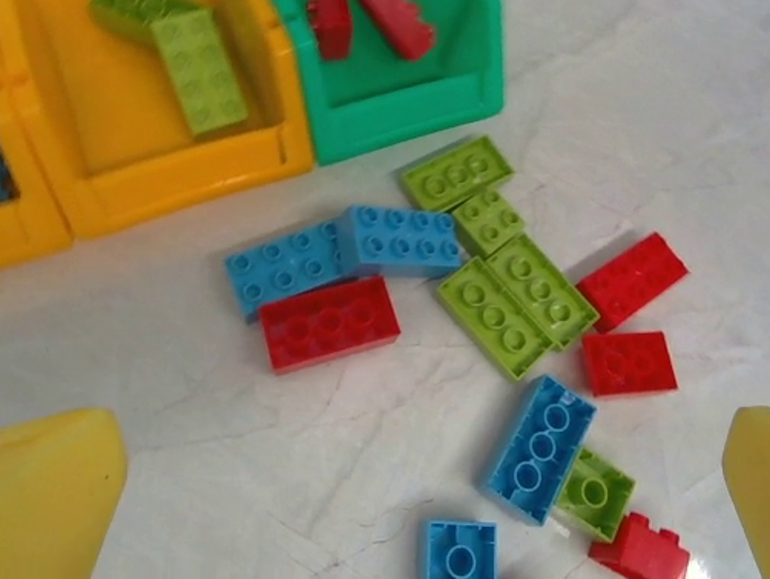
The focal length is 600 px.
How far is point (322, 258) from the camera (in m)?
0.311
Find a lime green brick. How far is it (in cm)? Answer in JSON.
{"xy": [187, 37], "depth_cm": 32.7}
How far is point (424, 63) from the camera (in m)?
0.400
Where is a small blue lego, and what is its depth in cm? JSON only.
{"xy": [539, 452], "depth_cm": 29.4}
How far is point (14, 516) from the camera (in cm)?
7.0
